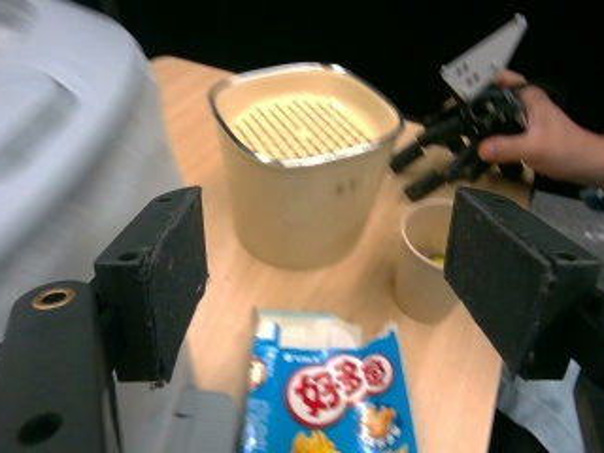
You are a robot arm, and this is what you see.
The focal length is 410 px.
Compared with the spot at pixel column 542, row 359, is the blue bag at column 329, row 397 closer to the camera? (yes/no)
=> no
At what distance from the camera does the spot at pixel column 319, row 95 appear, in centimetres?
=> 39.3 cm
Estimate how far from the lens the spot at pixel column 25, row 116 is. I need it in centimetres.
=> 9.1 cm
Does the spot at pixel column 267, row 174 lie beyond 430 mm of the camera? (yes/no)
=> no
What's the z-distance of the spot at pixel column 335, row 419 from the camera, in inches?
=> 10.5 in
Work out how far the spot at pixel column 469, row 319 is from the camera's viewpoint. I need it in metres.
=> 0.349 m
